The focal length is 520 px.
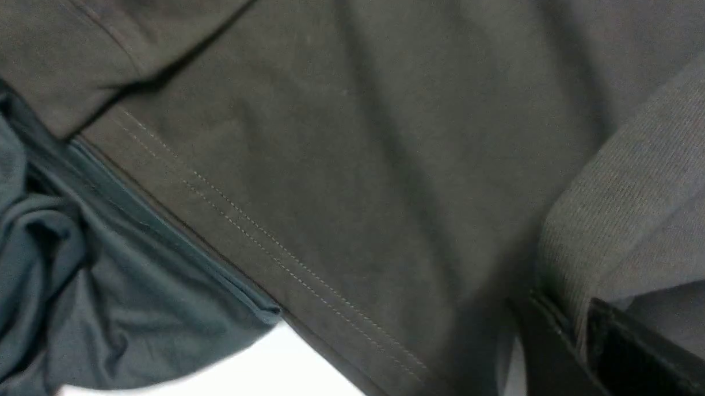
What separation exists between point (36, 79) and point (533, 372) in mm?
274

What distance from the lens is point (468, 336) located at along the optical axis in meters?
0.238

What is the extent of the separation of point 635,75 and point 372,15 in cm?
12.2

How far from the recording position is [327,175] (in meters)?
0.247

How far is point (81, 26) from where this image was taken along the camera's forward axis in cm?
26.4

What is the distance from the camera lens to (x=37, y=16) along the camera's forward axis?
268 mm

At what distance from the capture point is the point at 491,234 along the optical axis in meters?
0.236

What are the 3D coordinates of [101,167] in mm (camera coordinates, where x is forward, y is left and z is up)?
(252, 121, 15)

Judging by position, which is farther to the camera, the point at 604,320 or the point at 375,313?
the point at 375,313

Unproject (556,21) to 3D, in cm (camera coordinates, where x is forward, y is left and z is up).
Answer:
(24.0, -9.3, 8.1)

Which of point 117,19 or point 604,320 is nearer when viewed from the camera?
point 604,320

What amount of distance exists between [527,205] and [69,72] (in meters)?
0.232

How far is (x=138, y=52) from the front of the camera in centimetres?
26.0

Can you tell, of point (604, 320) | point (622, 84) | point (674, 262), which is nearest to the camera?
point (604, 320)

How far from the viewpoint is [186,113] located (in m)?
0.257

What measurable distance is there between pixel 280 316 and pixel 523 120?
0.145 m

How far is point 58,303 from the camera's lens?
247mm

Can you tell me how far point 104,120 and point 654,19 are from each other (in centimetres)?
26.3

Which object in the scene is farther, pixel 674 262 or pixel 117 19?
pixel 117 19

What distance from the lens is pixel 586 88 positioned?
0.773 feet

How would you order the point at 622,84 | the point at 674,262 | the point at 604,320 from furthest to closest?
1. the point at 622,84
2. the point at 674,262
3. the point at 604,320

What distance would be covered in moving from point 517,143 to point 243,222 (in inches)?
5.27

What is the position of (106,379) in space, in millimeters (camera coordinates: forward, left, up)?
(248, 117, -87)
